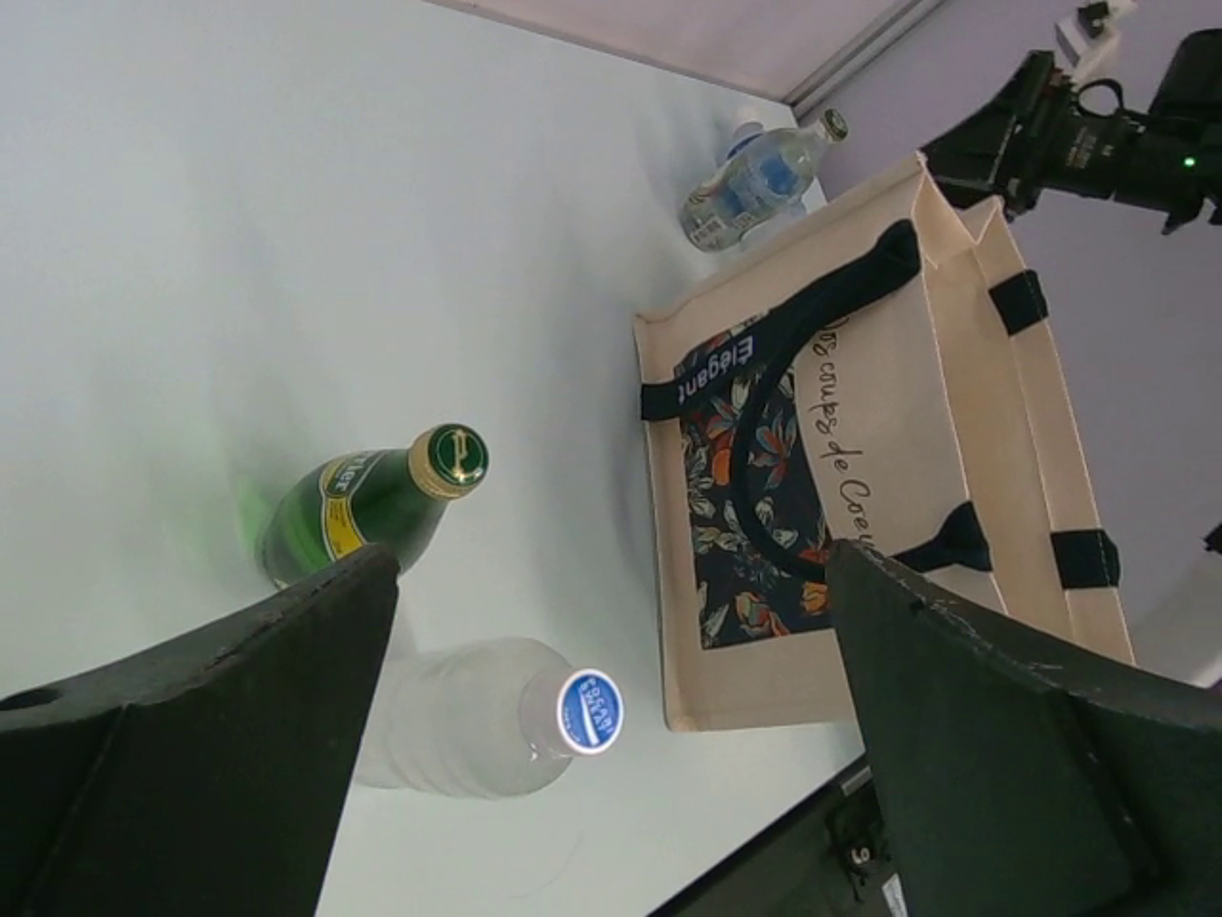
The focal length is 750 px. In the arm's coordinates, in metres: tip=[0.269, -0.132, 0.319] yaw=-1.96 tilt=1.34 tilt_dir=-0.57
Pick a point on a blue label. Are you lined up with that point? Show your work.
Blue label: at (592, 707)
Going straight down, the gripper lands at: (259, 692)
Error right in the image: about 0.072 m
Error up in the image: about -0.018 m
Image right, in the arm's axes = (cos(yaw), sin(yaw)) = (cos(-1.96), sin(-1.96)) = (-0.379, -0.925)
Image up, in the arm's axes = (-sin(yaw), cos(yaw)) = (0.925, -0.379)
Move = error right * image right + error up * image up = 0.072 * (-0.379, -0.925) + (-0.018) * (0.925, -0.379) = (-0.044, -0.060) m
Target = tip + move = (0.269, -0.132) + (-0.044, -0.060) = (0.225, -0.192) m
Length of the move = sqrt((-0.044)^2 + (-0.060)^2) = 0.074 m
Lined up (within 0.02 m)? 0.074 >= 0.02, so no
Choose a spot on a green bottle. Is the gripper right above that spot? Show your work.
Green bottle: at (388, 497)
Going straight down, the gripper lands at: (259, 692)
Error right in the image: about 0.010 m
Error up in the image: about 0.067 m
Image right, in the arm's axes = (cos(yaw), sin(yaw)) = (cos(-1.96), sin(-1.96)) = (-0.379, -0.925)
Image up, in the arm's axes = (-sin(yaw), cos(yaw)) = (0.925, -0.379)
Move = error right * image right + error up * image up = 0.010 * (-0.379, -0.925) + 0.067 * (0.925, -0.379) = (0.058, -0.035) m
Target = tip + move = (0.269, -0.132) + (0.058, -0.035) = (0.327, -0.167) m
Length of the move = sqrt(0.058^2 + (-0.035)^2) = 0.068 m
Lined up (within 0.02 m)? 0.068 >= 0.02, so no
